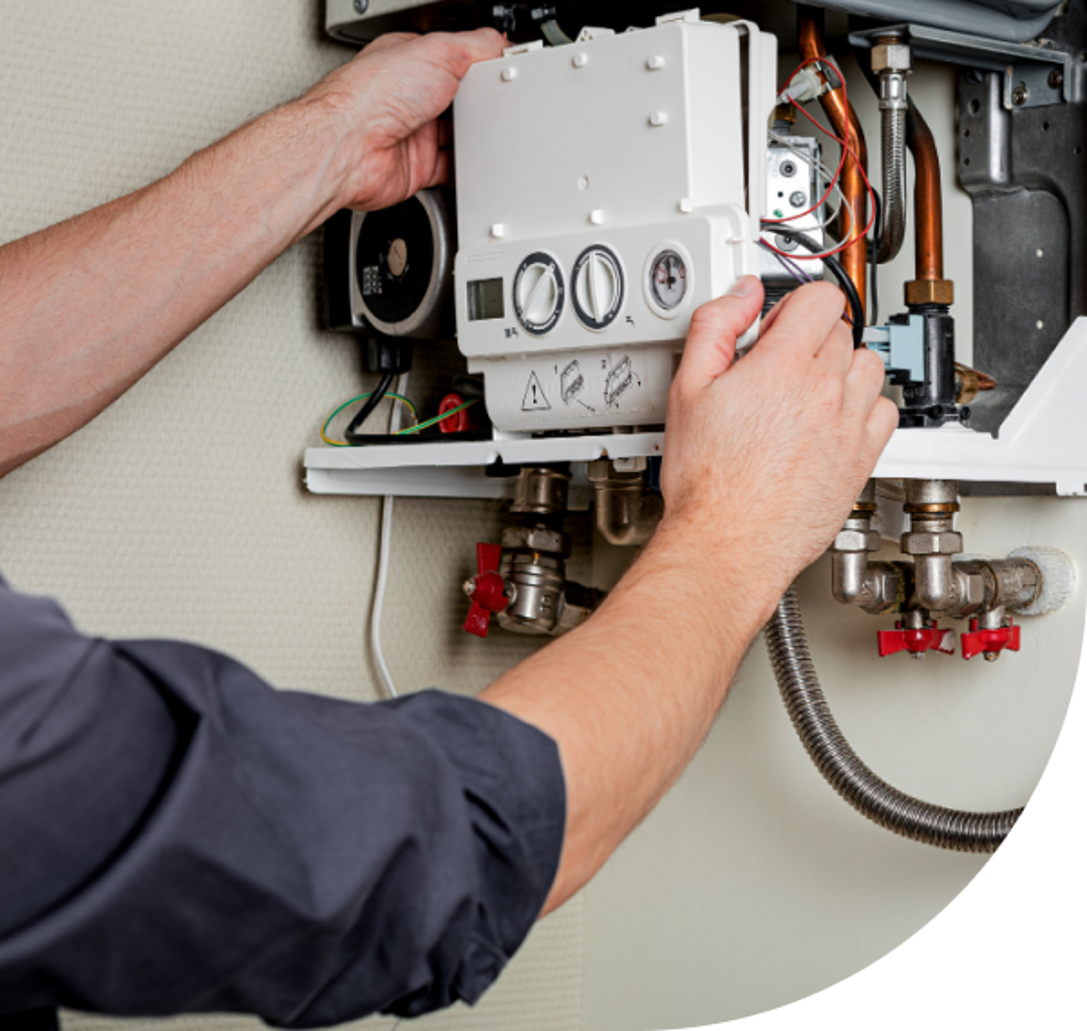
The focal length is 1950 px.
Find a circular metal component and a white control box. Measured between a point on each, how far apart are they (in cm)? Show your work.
Circular metal component: at (404, 266), depth ≈ 141.0 cm
White control box: at (603, 212), depth ≈ 125.1 cm
Gap in the image plane ≈ 14.0 cm
Depth gap = 141.0 − 125.1 = 15.9 cm
Total distance = √(gap in the image plane² + depth gap²) = √(14.0² + 15.9²) = 21.2 cm
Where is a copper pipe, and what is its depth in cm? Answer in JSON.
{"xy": [850, 163], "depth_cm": 133.9}
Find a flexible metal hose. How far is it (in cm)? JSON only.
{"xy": [849, 762], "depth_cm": 139.2}
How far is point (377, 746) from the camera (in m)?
0.92
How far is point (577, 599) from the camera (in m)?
1.56
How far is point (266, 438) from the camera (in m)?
1.51
